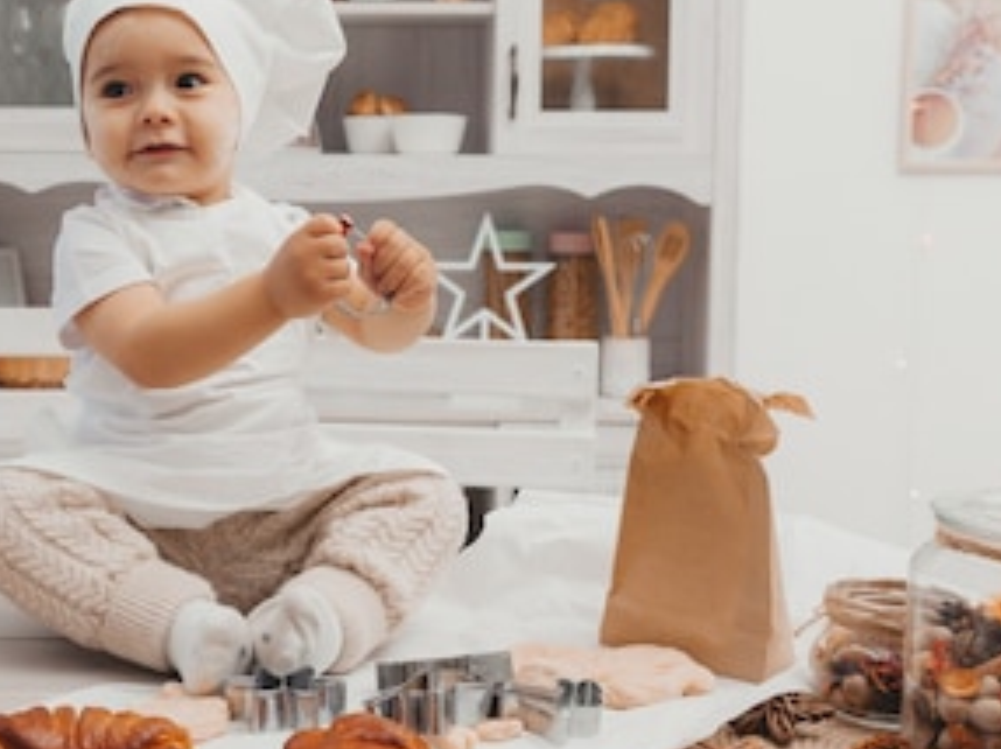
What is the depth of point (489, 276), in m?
2.727
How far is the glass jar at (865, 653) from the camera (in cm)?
98.5
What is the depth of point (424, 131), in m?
2.594
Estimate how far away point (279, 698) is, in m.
0.937
